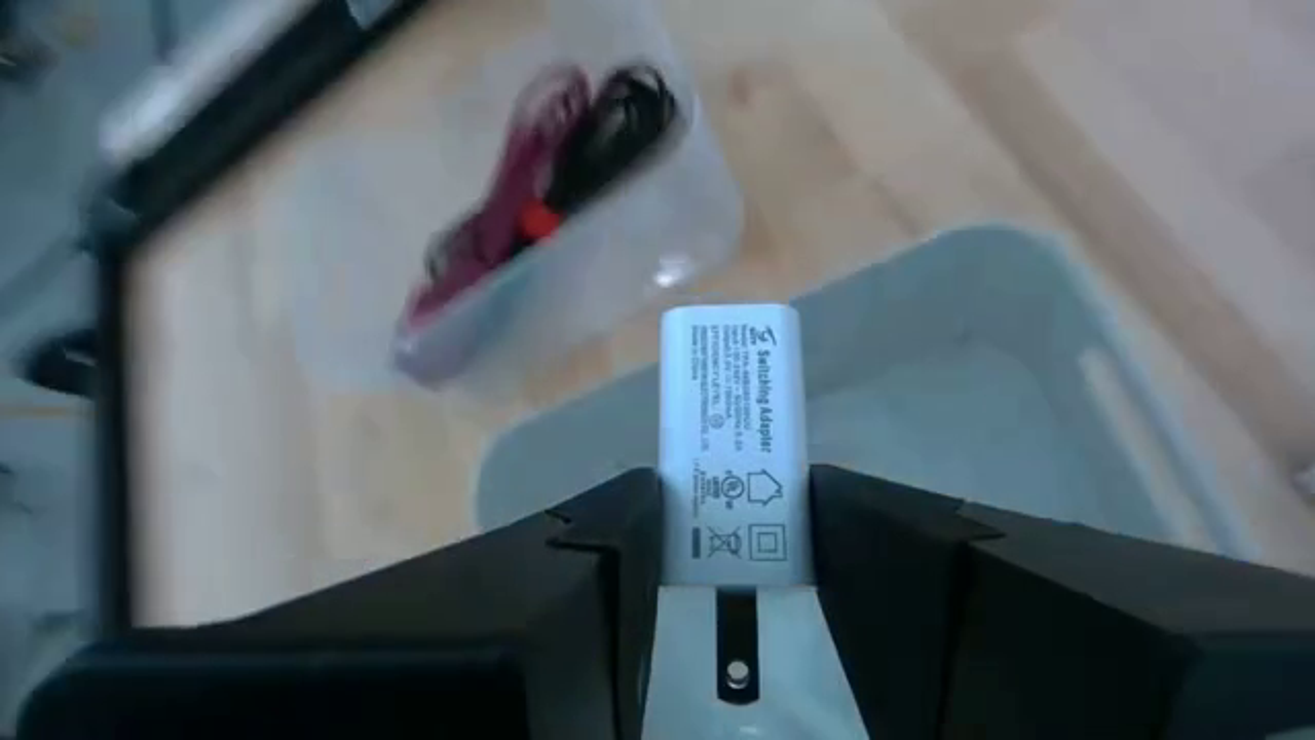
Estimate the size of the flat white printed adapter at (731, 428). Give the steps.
Real size ≈ 4.4 cm
Edges: (727, 304), (738, 589)
Size in pixels = √((738 − 727)² + (589 − 304)²) = 285 px
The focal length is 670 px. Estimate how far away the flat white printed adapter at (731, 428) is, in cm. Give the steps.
Depth = focal length × real size / size in pixels = 670 × 4.4 / 285 = 10.3 cm
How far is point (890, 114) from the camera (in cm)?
27.8
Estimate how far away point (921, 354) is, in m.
0.244
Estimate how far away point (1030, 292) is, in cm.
19.5
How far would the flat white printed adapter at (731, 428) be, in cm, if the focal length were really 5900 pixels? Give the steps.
Depth = focal length × real size / size in pixels = 5900 × 4.4 / 285 = 91.1 cm
